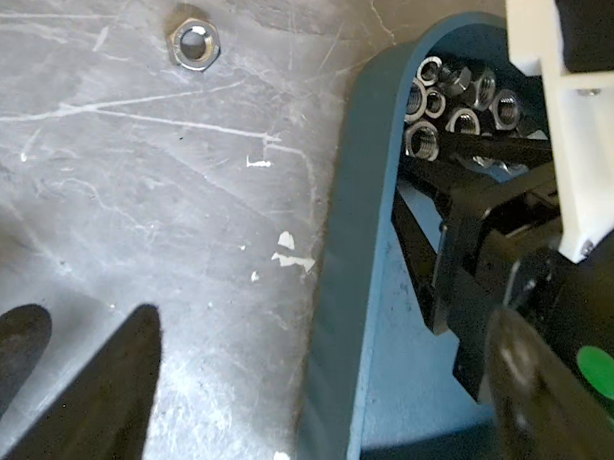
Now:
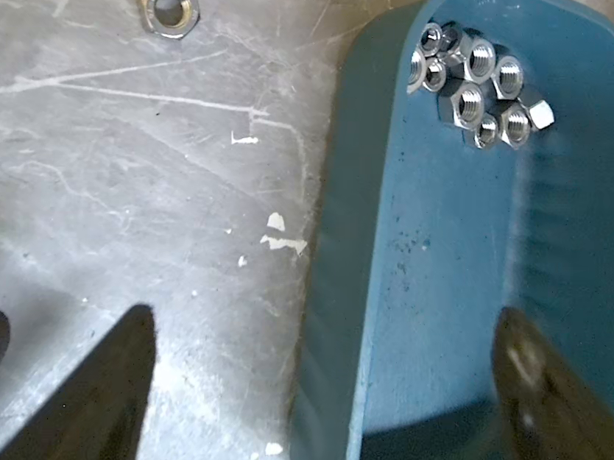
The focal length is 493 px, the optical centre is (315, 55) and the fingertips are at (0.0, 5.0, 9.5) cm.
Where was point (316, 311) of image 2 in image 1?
[323, 326]
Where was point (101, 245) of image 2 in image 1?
[129, 256]
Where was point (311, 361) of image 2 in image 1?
[317, 373]
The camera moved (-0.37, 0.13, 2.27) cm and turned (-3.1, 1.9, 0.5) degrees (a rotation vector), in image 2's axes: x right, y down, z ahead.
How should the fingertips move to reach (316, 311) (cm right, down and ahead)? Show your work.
In image 1: (323, 326)
Lens distortion: small, but non-square pixels can throw off triangulation
Depth ≈ 21.7 cm
Right of the camera ≈ 0.1 cm
Down from the camera ≈ 10.6 cm
From the fingertips = (right, down, depth) − fingertips = (0.1, 10.6, 21.7) − (0.0, 5.0, 9.5) = (0.1, 5.6, 12.2) cm
Is that point where the fingertips would close? no
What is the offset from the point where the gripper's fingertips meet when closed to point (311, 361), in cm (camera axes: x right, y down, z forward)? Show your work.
In image 1: (317, 373)
Lens distortion: small, but non-square pixels can throw off triangulation
Depth ≈ 21.1 cm
Right of the camera ≈ -0.1 cm
Down from the camera ≈ 12.3 cm
From the fingertips = (right, down, depth) − fingertips = (-0.1, 12.3, 21.1) − (0.0, 5.0, 9.5) = (-0.1, 7.3, 11.6) cm
Is that point where the fingertips would close? no
